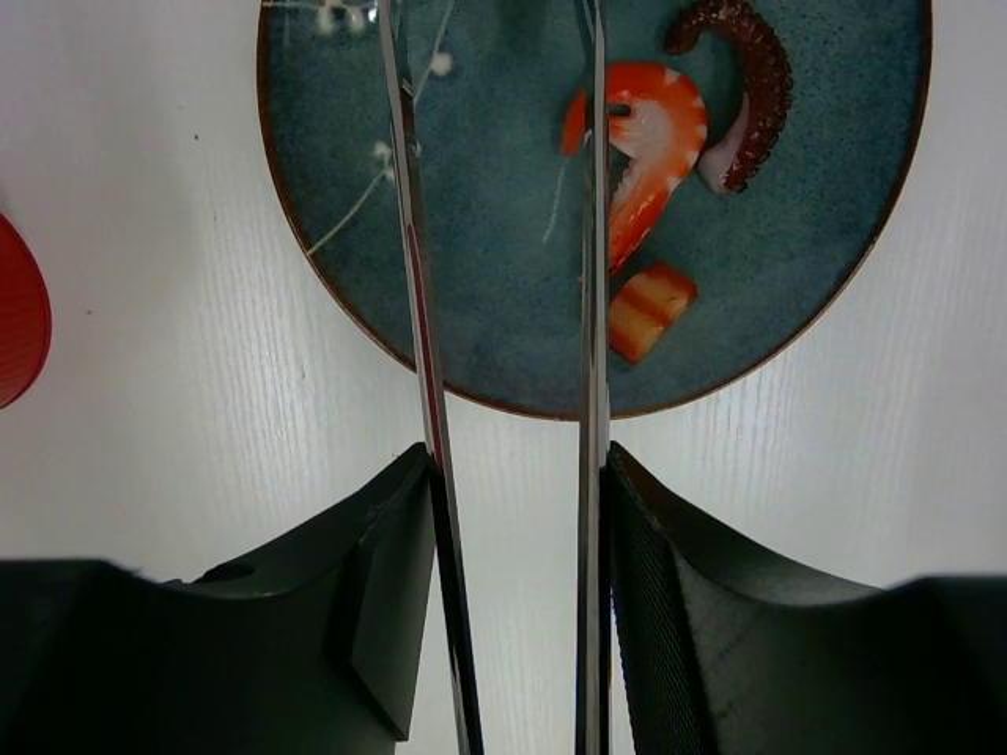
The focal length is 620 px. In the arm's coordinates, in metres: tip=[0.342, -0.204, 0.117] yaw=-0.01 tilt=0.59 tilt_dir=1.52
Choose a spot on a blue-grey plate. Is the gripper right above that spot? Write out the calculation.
Blue-grey plate: at (771, 252)
Going straight down, the gripper lands at: (511, 369)
Offset right in the image ≈ 0.094 m
Offset up in the image ≈ 0.042 m
Image right, in the arm's axes = (cos(yaw), sin(yaw)) = (cos(-0.01), sin(-0.01)) = (1.000, -0.010)
Image up, in the arm's axes = (-sin(yaw), cos(yaw)) = (0.010, 1.000)
Move = offset right · image right + offset up · image up = 0.094 · (1.000, -0.010) + 0.042 · (0.010, 1.000) = (0.094, 0.041) m
New position = tip + move = (0.342, -0.204) + (0.094, 0.041) = (0.436, -0.163) m
Distance to move = √(0.094² + 0.041²) = 0.103 m
Lined up (within 0.02 m)? 0.103 ≥ 0.02, so no
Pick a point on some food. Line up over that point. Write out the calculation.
Food: at (655, 298)
Going straight down, the gripper lands at: (511, 369)
Offset right in the image ≈ 0.050 m
Offset up in the image ≈ 0.028 m
Image right, in the arm's axes = (cos(yaw), sin(yaw)) = (cos(-0.01), sin(-0.01)) = (1.000, -0.010)
Image up, in the arm's axes = (-sin(yaw), cos(yaw)) = (0.010, 1.000)
Move = offset right · image right + offset up · image up = 0.050 · (1.000, -0.010) + 0.028 · (0.010, 1.000) = (0.050, 0.028) m
New position = tip + move = (0.342, -0.204) + (0.050, 0.028) = (0.392, -0.176) m
Distance to move = √(0.050² + 0.028²) = 0.057 m
Lined up before the move (within 0.02 m)? 0.057 ≥ 0.02, so no
